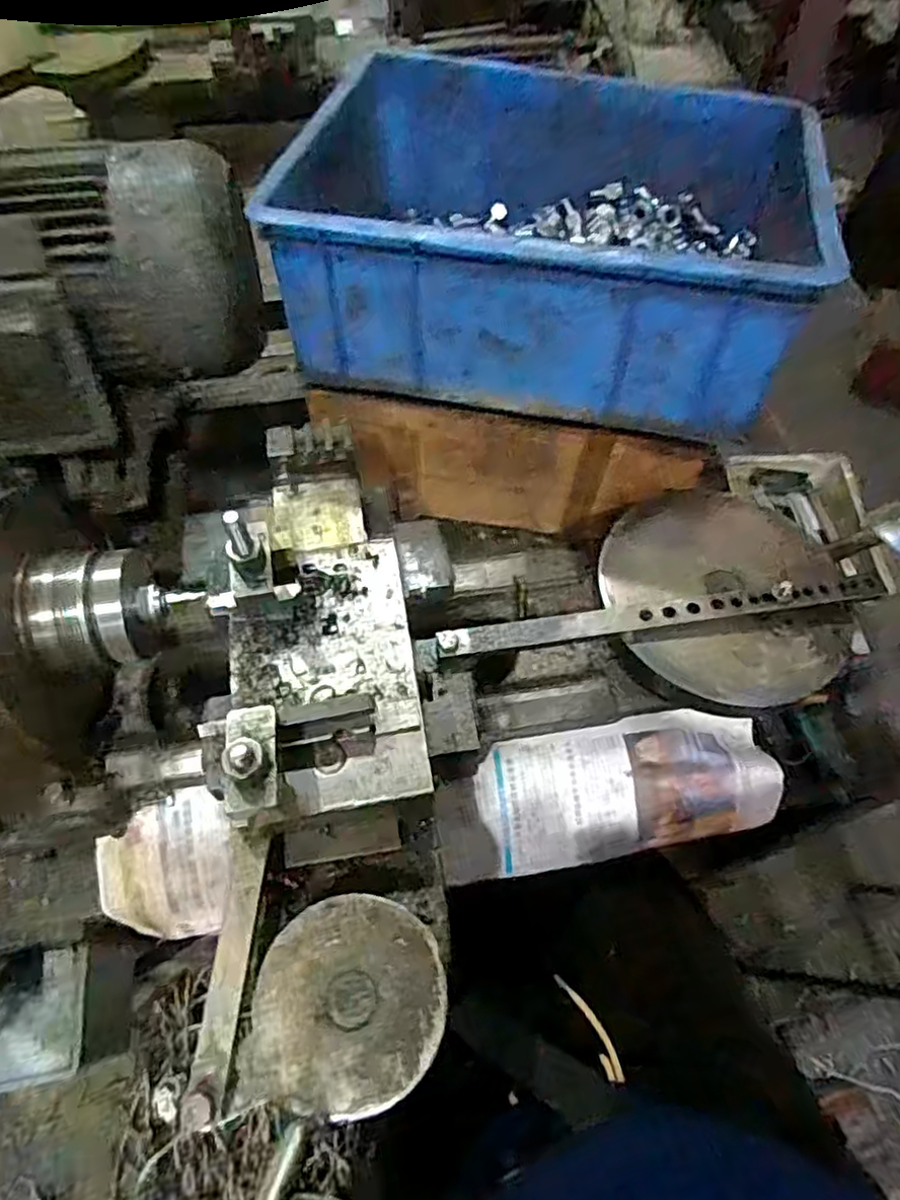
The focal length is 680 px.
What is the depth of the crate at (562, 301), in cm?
56.9
